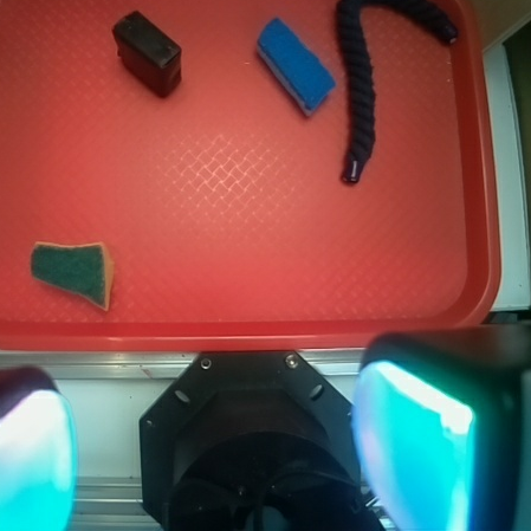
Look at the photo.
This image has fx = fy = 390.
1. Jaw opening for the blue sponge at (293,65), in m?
Around 0.033 m, I'd say.
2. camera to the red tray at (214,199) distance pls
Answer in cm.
I'd estimate 28.7 cm.
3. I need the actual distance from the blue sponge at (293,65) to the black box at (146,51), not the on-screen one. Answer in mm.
The distance is about 108 mm.
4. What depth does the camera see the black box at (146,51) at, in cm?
Roughly 25.1 cm.
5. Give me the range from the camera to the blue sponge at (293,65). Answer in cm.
Approximately 28.3 cm.
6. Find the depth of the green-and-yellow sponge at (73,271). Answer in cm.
Somewhere near 26.7 cm.
